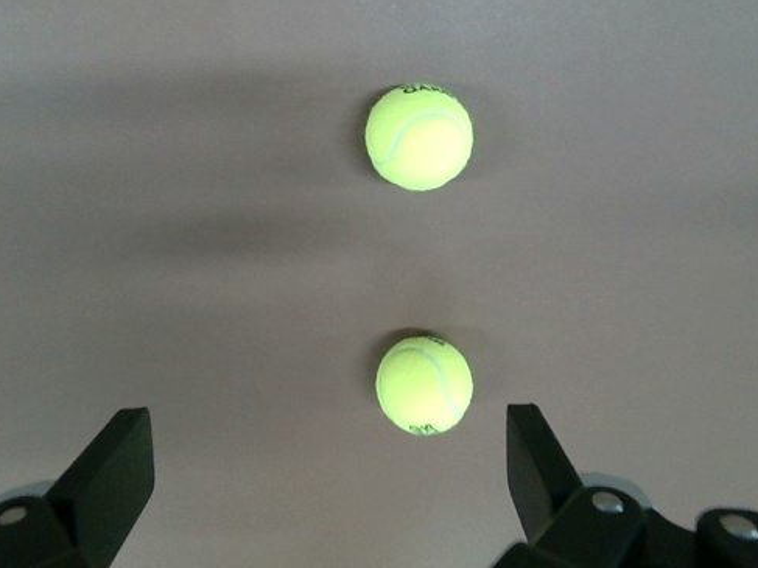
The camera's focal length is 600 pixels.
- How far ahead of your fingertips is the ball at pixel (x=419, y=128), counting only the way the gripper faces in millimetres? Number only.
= 202
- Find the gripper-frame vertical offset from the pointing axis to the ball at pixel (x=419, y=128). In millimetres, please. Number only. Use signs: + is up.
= 77
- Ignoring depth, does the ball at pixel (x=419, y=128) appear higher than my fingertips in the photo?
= yes
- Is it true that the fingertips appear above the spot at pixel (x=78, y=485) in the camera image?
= yes
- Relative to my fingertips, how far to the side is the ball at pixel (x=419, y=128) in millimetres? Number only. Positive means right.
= 42
